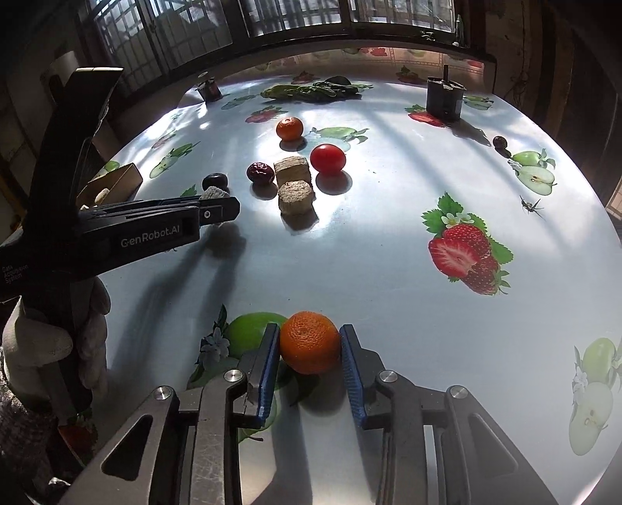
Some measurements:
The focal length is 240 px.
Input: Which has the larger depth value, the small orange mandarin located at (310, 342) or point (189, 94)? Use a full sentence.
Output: Comparing point (189, 94) and the small orange mandarin located at (310, 342), the more distant object is point (189, 94).
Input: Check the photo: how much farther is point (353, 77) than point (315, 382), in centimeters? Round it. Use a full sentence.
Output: In this image, point (353, 77) is behind point (315, 382) by roughly 32 cm.
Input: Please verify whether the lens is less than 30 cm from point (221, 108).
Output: nope
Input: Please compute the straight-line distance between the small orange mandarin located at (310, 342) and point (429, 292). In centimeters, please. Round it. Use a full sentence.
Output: The straight-line distance between the small orange mandarin located at (310, 342) and point (429, 292) is 8 cm.
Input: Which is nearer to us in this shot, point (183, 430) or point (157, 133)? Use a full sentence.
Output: Looking at point (183, 430) and point (157, 133), what sits nearer the lens is point (183, 430).
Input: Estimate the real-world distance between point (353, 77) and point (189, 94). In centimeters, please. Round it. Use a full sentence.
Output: Taking depth into account, point (353, 77) and point (189, 94) are 52 cm apart.
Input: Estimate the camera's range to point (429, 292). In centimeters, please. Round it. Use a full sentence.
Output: In this image, the depth of point (429, 292) is roughly 13 cm.
